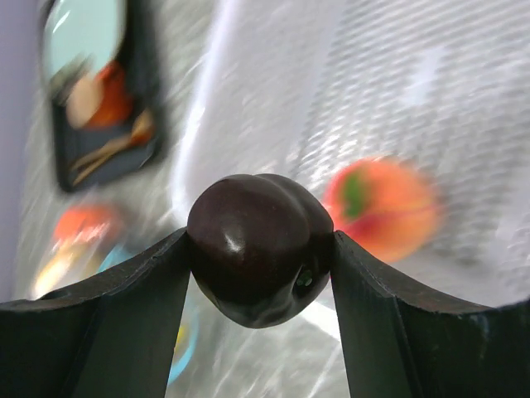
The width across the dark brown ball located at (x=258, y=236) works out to 0.059m.
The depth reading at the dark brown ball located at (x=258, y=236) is 0.121m.
